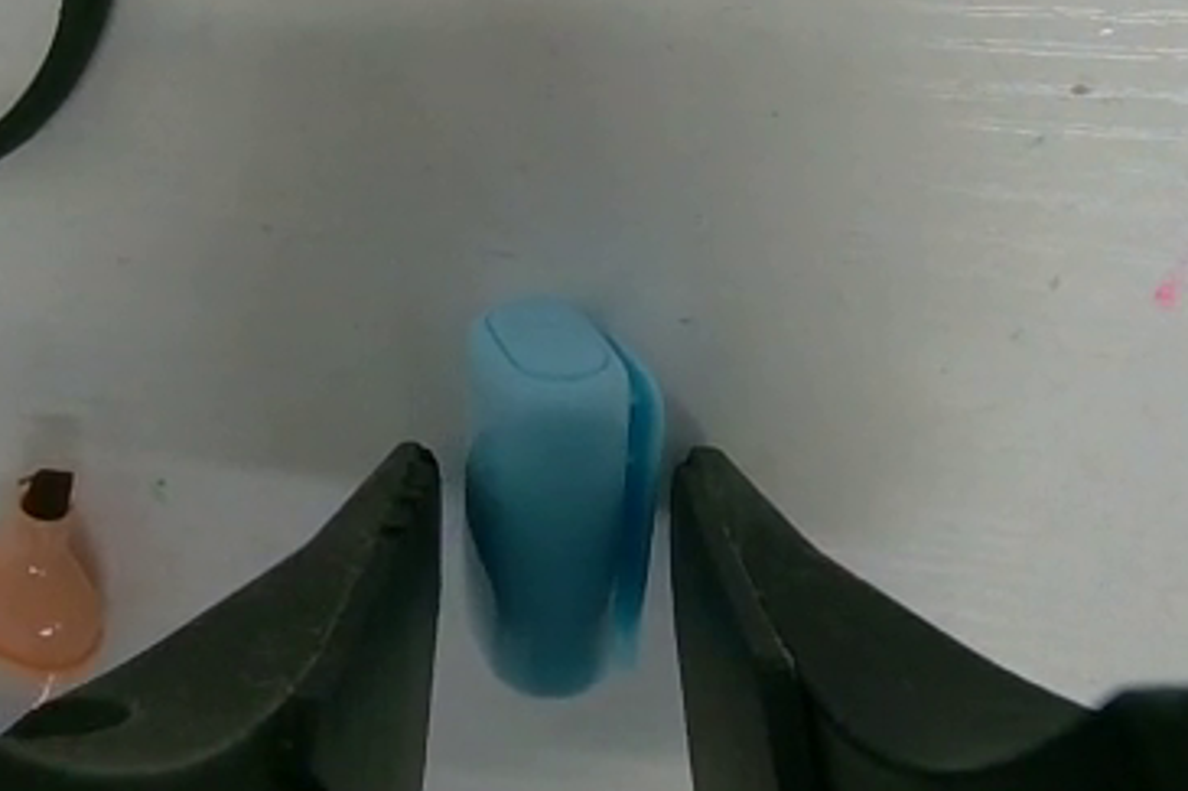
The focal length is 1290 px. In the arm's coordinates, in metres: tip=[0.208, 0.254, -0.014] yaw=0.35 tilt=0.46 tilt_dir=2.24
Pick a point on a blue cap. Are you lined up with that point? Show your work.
Blue cap: pixel (558, 545)
Where the gripper would land: (555, 477)
Offset right in the picture ≈ 0.003 m
Offset up in the picture ≈ 0.001 m
Picture right, in the arm's axes = (cos(yaw), sin(yaw)) = (cos(0.35), sin(0.35)) = (0.939, 0.343)
Picture up, in the arm's axes = (-sin(yaw), cos(yaw)) = (-0.343, 0.939)
Move = offset right × picture right + offset up × picture up = 0.003 × (0.939, 0.343) + 0.001 × (-0.343, 0.939) = (0.002, 0.002) m
New position = tip + move = (0.208, 0.254) + (0.002, 0.002) = (0.210, 0.256) m
Length of the move = √(0.002² + 0.002²) = 0.003 m
Lined up (within 0.02 m)? 0.003 < 0.02, so yes
